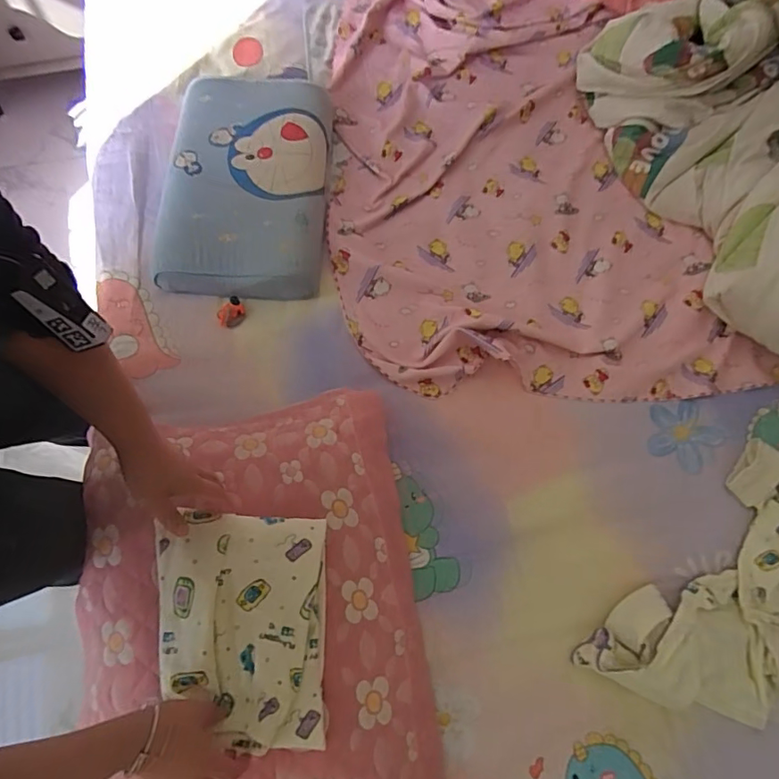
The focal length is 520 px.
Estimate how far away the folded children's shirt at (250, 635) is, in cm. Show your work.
Edge pixels: (239, 514), (239, 753)
Physical span ≈ 27.4 cm
Apparent span = 753 - 514 = 239 px
Distance from the camera = focal length · physical span / apparent span = 520 · 27.4 / 239 = 59.6 cm
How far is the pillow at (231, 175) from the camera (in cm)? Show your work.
Edge pixels: (242, 78), (242, 298)
Physical span ≈ 37.1 cm
Apparent span = 298 - 78 = 220 px
Distance from the camera = focal length · physical span / apparent span = 520 · 37.1 / 220 = 87.7 cm
